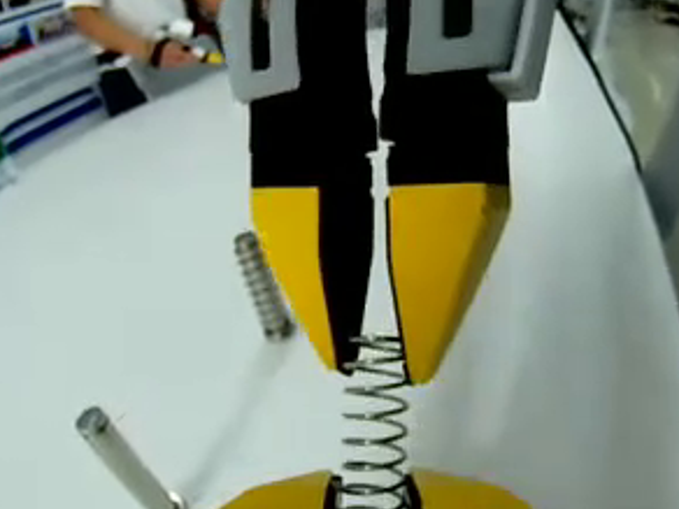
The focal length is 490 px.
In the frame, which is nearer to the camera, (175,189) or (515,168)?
(515,168)

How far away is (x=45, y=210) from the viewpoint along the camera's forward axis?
603 millimetres

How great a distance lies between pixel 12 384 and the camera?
0.864ft

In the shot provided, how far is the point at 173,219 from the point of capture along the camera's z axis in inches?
17.14

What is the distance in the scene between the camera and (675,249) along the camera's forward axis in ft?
0.910

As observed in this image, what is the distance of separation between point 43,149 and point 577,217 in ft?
8.035

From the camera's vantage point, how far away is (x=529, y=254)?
0.266m

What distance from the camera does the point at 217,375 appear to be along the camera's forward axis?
0.238 metres

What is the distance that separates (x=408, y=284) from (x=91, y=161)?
84.3 centimetres

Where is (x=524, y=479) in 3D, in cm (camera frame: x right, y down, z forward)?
(6.4, 8.0, 15.1)

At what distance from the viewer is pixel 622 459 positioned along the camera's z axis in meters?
0.145

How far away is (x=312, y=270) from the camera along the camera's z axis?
112 millimetres

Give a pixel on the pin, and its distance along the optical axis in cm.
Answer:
(131,470), 14.7 cm

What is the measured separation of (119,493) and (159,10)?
1.511 meters

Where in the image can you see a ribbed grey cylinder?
(266, 287)

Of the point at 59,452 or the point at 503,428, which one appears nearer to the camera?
the point at 503,428

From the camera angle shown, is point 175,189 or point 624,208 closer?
point 624,208

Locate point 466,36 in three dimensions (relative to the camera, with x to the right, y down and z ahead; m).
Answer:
(0.025, -0.043, 0.089)

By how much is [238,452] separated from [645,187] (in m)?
0.322
